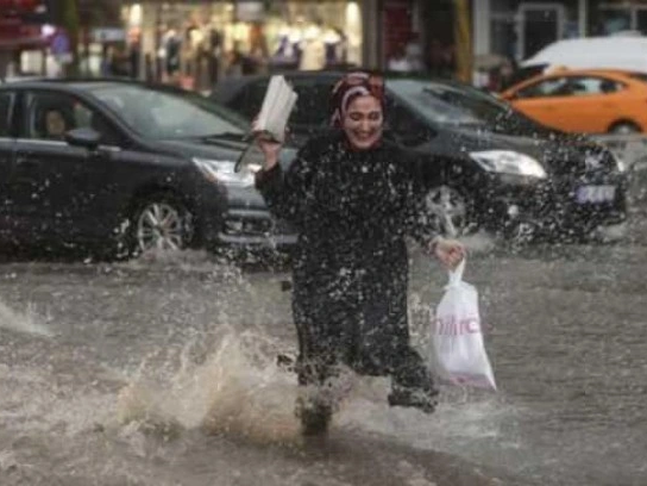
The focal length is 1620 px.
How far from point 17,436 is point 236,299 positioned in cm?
402

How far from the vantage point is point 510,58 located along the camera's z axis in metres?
38.7

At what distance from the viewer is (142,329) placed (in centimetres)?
979

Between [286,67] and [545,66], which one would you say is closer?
[545,66]

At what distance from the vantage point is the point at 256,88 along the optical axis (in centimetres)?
1568

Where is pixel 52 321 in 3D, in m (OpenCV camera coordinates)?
(-1.69, 0.49, 10.14)

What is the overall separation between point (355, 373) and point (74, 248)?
7.31 m

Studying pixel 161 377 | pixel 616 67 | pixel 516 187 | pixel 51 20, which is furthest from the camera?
pixel 51 20

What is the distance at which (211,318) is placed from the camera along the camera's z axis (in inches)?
399

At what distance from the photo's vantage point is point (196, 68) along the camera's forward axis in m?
38.7

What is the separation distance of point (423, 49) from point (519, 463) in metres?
33.7

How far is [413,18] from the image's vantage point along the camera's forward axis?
40.0 metres

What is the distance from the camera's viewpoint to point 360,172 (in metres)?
6.19

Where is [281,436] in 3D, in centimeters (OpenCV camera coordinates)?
(-18, 83, 692)

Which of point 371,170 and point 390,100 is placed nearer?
point 371,170

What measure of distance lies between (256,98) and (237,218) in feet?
11.4

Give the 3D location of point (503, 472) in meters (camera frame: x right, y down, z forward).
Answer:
(0.71, 0.91, 6.38)

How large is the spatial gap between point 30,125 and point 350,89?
25.8 feet

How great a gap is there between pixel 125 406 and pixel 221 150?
18.7ft

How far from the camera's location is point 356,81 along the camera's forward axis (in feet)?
20.3

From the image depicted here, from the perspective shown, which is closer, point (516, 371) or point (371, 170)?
point (371, 170)

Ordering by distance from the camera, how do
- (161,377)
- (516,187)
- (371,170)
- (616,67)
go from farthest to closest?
(616,67) → (516,187) → (161,377) → (371,170)

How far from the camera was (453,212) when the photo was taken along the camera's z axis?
44.3 ft
